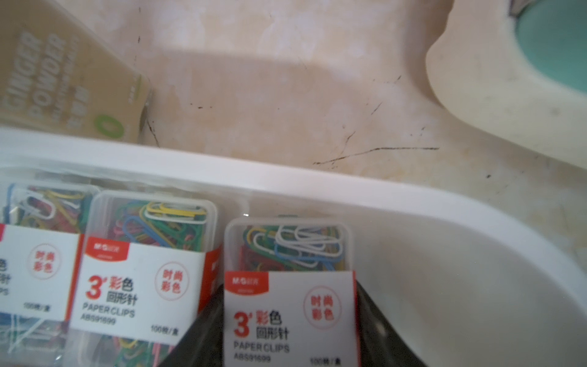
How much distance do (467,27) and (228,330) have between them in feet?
0.477

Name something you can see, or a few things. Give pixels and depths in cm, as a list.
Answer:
- small ginger powder jar [63,79]: 7.6 cm

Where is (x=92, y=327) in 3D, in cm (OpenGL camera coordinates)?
(-7.8, -5.5, -8.2)

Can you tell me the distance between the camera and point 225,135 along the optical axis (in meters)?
0.117

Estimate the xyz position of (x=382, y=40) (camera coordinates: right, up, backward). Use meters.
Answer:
(0.055, 0.074, -0.119)

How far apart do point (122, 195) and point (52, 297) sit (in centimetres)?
4.7

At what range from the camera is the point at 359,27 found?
4.74 inches

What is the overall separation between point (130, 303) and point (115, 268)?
1.4 centimetres

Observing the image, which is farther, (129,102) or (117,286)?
(129,102)

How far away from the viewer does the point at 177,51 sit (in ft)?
0.401

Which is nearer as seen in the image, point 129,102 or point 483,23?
point 483,23

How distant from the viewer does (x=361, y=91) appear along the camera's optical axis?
4.52 inches

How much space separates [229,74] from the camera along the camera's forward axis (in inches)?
4.74

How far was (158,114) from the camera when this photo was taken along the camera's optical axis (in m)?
0.119

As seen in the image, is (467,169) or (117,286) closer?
(117,286)

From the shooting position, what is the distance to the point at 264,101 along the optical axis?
0.386 feet

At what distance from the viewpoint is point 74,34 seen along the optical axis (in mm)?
77

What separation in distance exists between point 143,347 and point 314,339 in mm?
68
